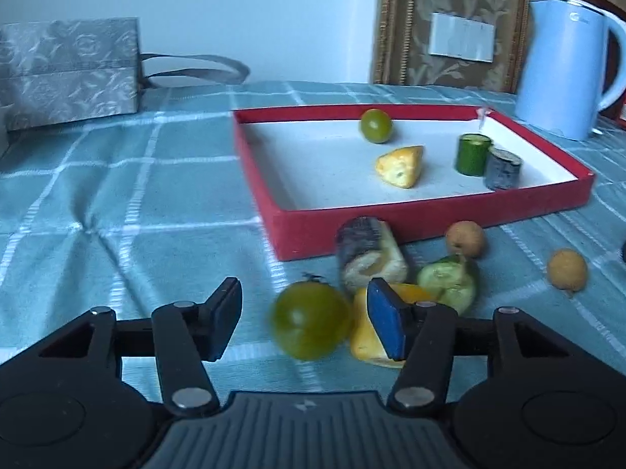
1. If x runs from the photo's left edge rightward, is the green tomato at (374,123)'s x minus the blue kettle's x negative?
yes
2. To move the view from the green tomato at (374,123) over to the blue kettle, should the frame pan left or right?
right
